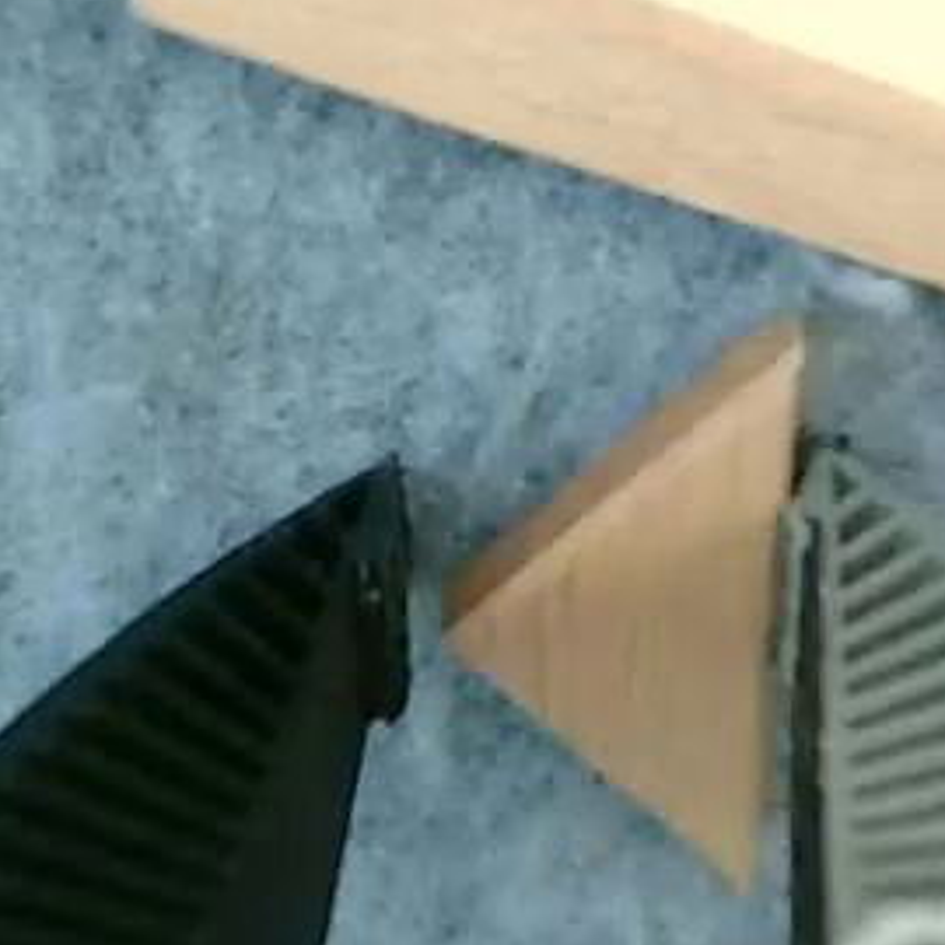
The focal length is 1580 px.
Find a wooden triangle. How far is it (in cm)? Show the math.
Location: (649, 614)
Endpoints: (461, 573), (774, 605)
Span in the image = sqrt((774 - 461)^2 + (605 - 573)^2) = 315 px
Physical span: about 2.3 cm
Distance = focal length * physical span / span in the image = 1580 * 2.3 / 315 = 11.5 cm
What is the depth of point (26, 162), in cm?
10.7
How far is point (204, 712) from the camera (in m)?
0.10
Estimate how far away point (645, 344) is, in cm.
11.4
